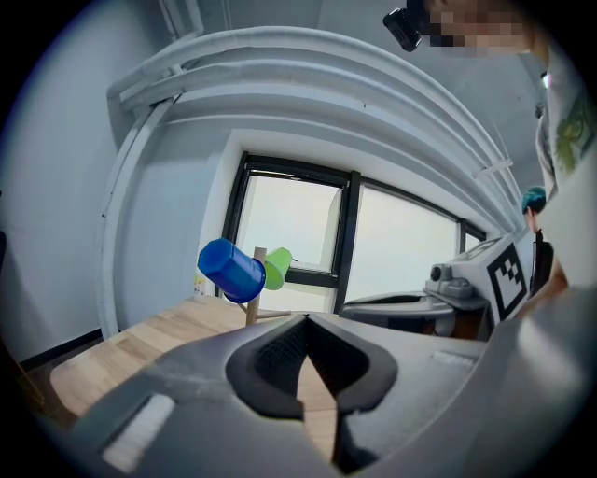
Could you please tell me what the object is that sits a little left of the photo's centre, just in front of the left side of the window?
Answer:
It is a blue cup on a wooden stand.
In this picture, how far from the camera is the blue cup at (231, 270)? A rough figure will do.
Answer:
15 centimetres.
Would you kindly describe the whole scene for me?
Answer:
This is a fisheye view over a gripper in a room with pale walls, large pipes overhead and a window. A blue cup and a green cup are on a wooden stand near a light wooden table. On the right, there is a device with a black-and-white square marker, and part of a person is visible.
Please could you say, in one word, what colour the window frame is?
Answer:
Black
